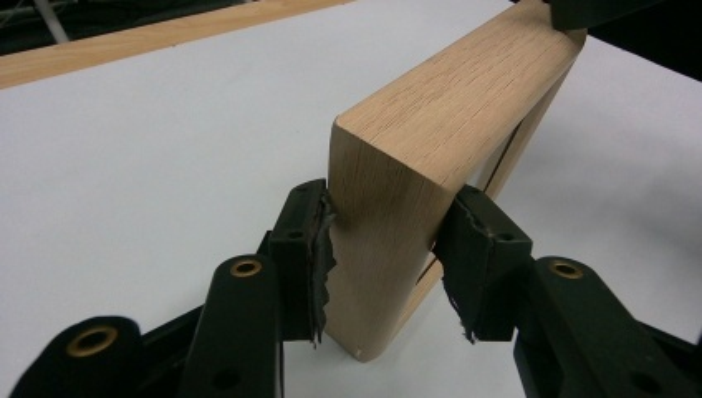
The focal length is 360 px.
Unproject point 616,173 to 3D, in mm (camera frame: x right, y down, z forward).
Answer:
(198, -19, 266)

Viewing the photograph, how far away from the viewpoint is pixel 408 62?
347 millimetres

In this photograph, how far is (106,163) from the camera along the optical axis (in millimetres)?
229

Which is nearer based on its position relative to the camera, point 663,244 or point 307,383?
point 307,383

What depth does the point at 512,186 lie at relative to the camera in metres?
0.247

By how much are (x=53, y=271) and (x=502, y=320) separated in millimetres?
210

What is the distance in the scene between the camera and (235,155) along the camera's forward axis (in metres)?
0.244

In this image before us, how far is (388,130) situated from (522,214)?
0.612ft

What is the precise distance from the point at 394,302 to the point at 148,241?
151mm

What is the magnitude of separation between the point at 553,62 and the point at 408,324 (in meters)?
0.128

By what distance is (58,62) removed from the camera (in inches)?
13.04

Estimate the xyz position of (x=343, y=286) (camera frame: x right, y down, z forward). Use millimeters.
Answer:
(-3, 30, 124)

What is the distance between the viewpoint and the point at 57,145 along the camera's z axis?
23.6cm

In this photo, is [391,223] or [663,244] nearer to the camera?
[391,223]

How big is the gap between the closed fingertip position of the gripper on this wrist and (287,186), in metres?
0.127

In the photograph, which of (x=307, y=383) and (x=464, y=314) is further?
(x=307, y=383)

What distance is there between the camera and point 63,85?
0.278 m

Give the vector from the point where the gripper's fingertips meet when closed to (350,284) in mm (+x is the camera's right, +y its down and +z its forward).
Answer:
(-10, 20, 4)

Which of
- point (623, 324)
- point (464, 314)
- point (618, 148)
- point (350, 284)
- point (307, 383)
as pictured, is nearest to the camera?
point (623, 324)

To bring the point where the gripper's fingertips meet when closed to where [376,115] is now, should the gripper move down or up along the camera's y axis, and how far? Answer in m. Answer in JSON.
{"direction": "up", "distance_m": 0.026}

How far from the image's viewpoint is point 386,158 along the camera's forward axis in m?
0.072

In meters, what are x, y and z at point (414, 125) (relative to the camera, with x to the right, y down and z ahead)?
(0.014, -0.016, 0.080)

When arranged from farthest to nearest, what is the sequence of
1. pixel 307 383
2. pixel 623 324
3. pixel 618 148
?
pixel 618 148, pixel 307 383, pixel 623 324

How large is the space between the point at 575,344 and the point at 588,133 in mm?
306

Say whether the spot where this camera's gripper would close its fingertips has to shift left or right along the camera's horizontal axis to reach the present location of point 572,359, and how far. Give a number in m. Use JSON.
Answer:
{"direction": "right", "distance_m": 0.021}

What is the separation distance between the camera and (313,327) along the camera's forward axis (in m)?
0.074

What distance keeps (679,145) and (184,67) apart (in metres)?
0.423
